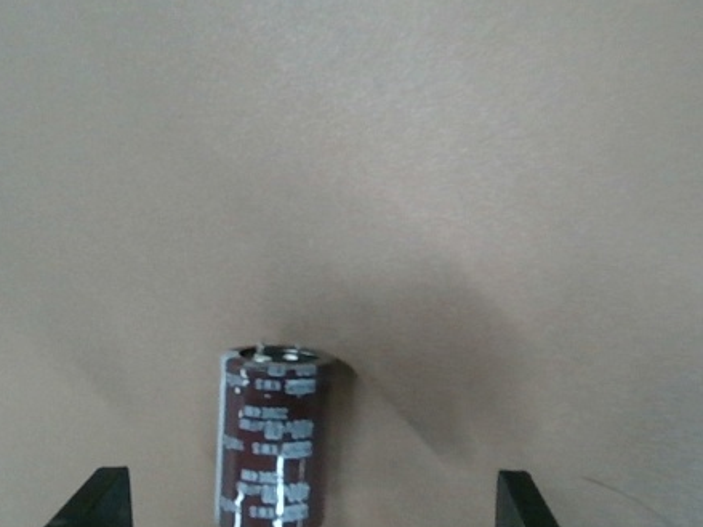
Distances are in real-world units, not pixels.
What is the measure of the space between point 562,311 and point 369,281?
0.053 metres

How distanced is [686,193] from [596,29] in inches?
1.90

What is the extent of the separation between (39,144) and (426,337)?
13.5 cm

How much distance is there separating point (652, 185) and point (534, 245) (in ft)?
0.110

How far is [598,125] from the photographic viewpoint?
0.530ft

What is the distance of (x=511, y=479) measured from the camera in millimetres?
142

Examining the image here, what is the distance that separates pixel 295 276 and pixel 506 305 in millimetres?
60

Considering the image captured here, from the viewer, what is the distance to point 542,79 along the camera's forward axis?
6.46 inches

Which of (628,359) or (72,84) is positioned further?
(72,84)

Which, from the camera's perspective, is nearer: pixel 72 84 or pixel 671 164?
pixel 671 164

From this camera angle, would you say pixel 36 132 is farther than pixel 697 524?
Yes

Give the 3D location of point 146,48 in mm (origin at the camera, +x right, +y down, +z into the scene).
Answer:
(-62, -65, 187)

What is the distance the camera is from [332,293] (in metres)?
0.178

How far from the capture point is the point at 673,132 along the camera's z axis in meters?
0.158

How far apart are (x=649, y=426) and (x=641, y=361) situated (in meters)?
0.017

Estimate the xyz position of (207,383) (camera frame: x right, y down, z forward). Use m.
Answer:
(-0.043, 0.036, 0.187)

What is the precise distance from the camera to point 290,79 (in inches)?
7.01

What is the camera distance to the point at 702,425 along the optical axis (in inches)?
6.24

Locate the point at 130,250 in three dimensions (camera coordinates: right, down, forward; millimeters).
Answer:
(-68, -4, 190)

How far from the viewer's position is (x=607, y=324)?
16.2 centimetres

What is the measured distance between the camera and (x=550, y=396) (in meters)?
0.166
